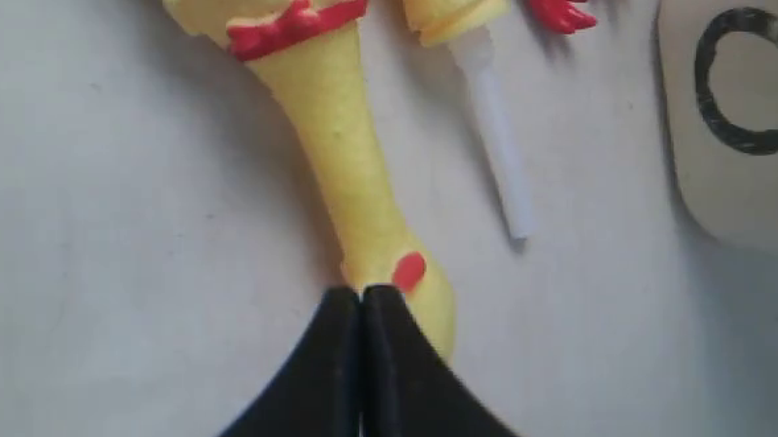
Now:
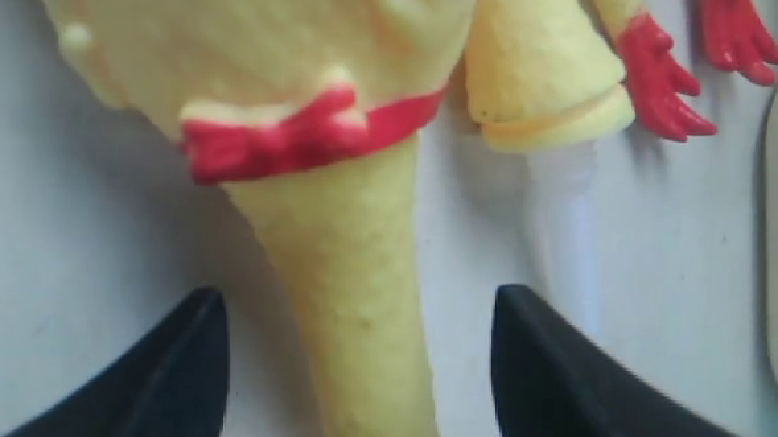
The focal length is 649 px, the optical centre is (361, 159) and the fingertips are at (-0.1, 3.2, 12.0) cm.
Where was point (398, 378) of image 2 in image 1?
[361, 165]
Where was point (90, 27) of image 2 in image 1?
out of view
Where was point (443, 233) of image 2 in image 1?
[404, 111]
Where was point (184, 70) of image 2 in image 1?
[225, 3]
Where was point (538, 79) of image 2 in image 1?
out of view
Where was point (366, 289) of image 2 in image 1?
[335, 114]
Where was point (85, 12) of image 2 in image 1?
out of view
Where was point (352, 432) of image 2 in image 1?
[339, 199]
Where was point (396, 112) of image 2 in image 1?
[335, 10]
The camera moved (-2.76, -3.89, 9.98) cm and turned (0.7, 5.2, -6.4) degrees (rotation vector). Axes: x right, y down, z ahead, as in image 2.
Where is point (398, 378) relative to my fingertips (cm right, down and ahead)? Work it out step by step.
In image 1: (361, 165)
Lens distortion: small
Corrected for the turn = (361, 165) rotated by (-0.7, -5.2, 6.4) degrees = (301, 170)
Parallax in y = 170 − 378 = -208 px
Pixels from centre = 170 − 159 = 11 px
Depth = (focal length × move down − pixels from centre × move ahead) / parallax = (649 × (-3.89) − 11 × 9.98) / (-208) = (-2524.61 − 109.78) / (-208) = -2634.39 / (-208) = 12.7 cm
Right of the camera = (x − centre x) × depth / focal length = (398 − 361) × 12.7 / 649 = 0.7 cm
Down from the camera = (y − centre y) × depth / focal length = (378 − 159) × 12.7 / 649 = 4.3 cm
Offset = (right, down, depth) − fingertips = (0.7, 4.3, 12.7) − (-0.1, 3.2, 12.0) = (0.8, 1.1, 0.7) cm
Is that point where the fingertips would close? maybe
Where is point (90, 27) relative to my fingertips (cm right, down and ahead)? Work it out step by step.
In image 1: out of view, so can't triangulate
Estimated depth ≈ 10.7 cm
Right of the camera = (x − centre x) × depth / focal length = (90 − 361) × 10.7 / 649 = -4.5 cm
Down from the camera = (y − centre y) × depth / focal length = (27 − 159) × 10.7 / 649 = -2.2 cm
Offset = (right, down, depth) − fingertips = (-4.5, -2.2, 10.7) − (-0.1, 3.2, 12.0) = (-4.4, -5.4, -1.3) cm
Is that point where the fingertips would close? no
